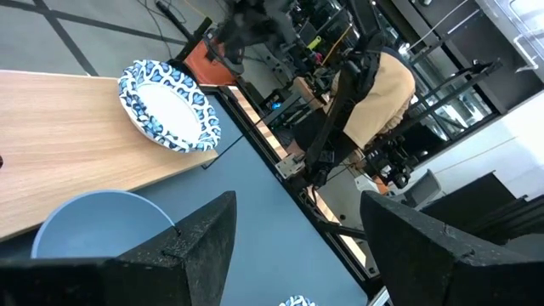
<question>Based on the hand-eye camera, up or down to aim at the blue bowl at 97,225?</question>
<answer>down</answer>
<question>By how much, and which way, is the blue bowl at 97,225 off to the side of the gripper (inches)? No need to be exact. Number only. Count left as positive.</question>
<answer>9</answer>
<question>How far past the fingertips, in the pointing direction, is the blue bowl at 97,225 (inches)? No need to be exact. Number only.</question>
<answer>7</answer>
